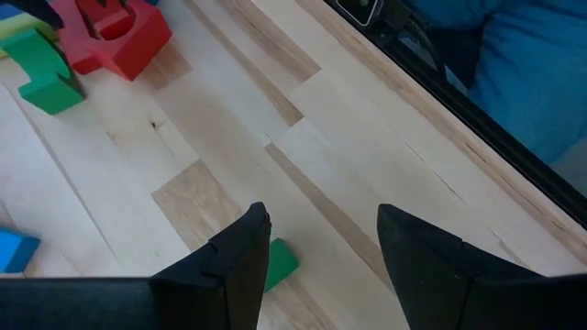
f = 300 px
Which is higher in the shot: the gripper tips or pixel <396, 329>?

The gripper tips.

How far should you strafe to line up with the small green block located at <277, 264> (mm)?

23mm left.

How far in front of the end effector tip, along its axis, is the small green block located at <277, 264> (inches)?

Around 2.6in.

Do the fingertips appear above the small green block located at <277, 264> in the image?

Yes.

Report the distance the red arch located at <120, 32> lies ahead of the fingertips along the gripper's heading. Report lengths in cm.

Around 19.1cm.

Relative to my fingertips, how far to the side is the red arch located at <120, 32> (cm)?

16.8cm left.

